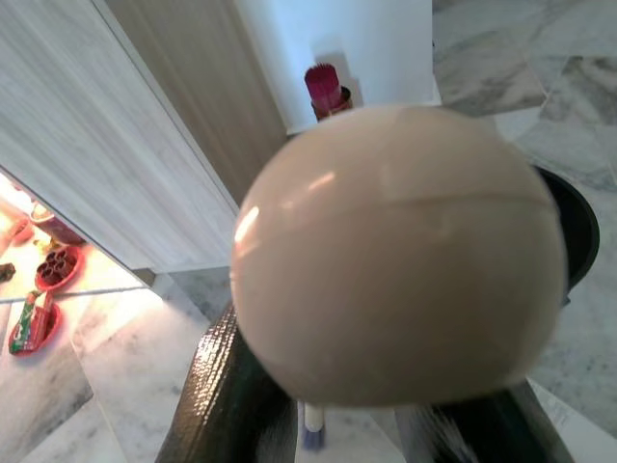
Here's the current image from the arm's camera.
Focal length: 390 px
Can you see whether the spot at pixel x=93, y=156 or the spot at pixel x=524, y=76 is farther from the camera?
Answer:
spot at pixel x=524, y=76
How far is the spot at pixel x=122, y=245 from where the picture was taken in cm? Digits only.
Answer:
90.1
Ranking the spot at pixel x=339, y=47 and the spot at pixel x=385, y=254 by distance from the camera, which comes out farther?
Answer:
spot at pixel x=339, y=47
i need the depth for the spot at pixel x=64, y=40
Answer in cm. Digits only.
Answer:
50.7
